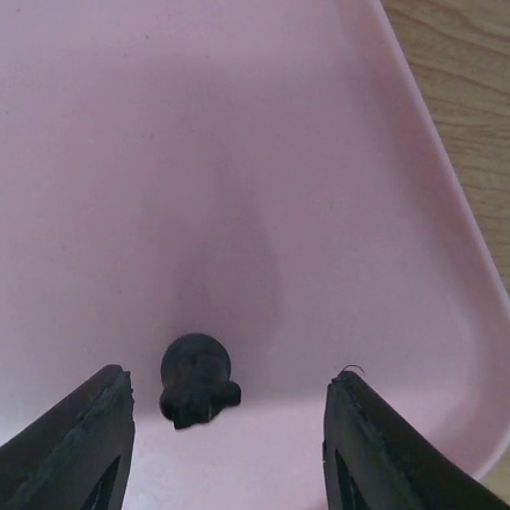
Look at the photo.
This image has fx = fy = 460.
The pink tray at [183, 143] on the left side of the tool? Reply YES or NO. YES.
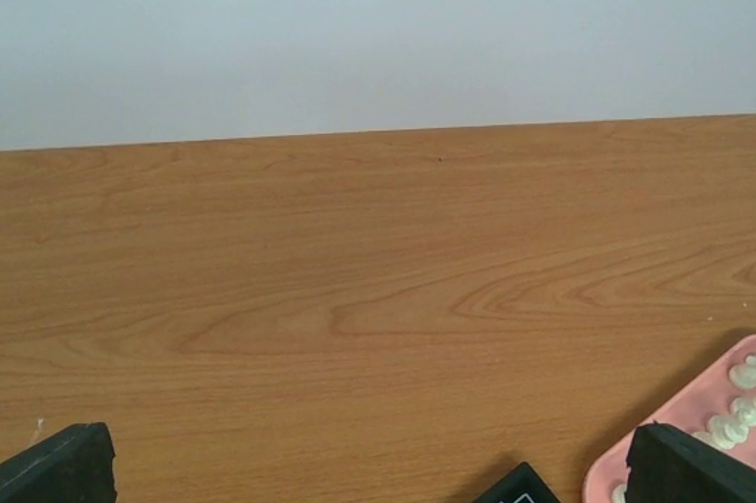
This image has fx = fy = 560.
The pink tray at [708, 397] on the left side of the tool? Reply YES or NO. NO.
